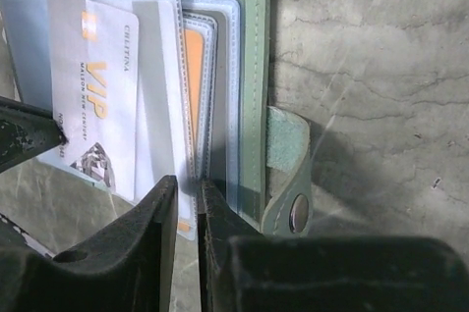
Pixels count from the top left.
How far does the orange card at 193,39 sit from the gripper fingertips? Approximately 53 mm
